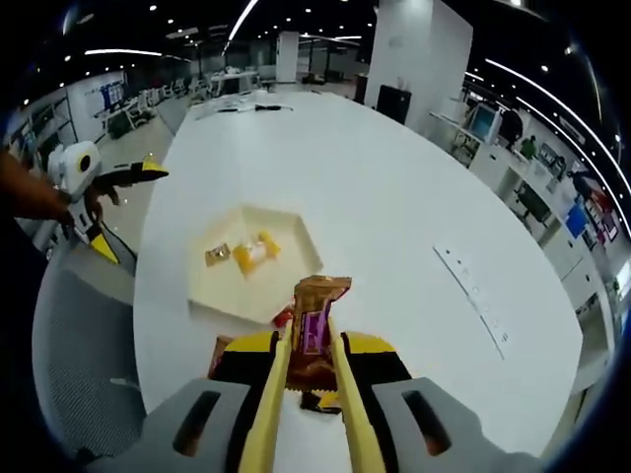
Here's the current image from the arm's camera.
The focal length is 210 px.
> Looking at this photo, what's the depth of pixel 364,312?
about 28.8 cm
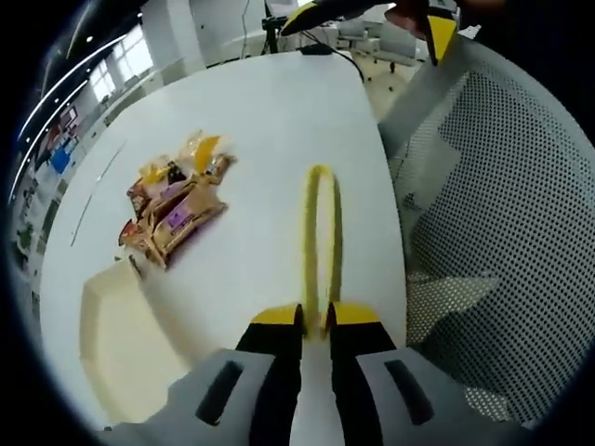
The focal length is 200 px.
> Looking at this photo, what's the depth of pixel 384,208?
about 16.3 cm
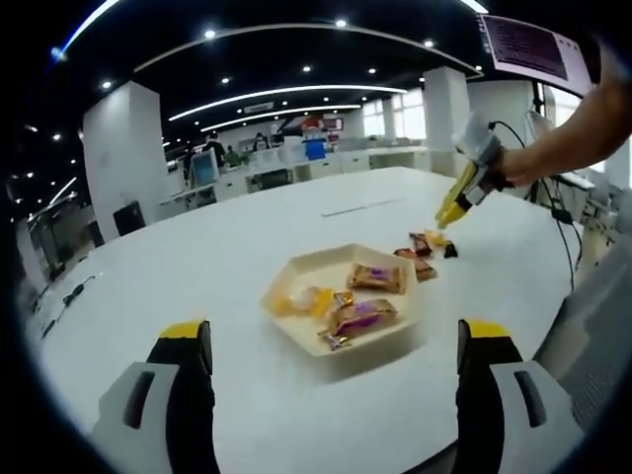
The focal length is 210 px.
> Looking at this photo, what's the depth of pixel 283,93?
about 473.8 cm
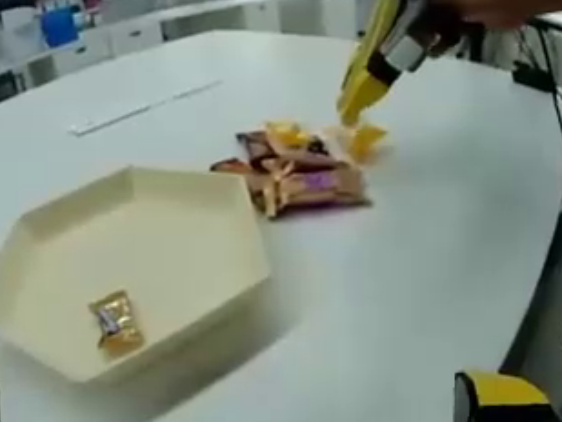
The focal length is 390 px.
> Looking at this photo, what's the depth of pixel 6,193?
about 38.2 cm
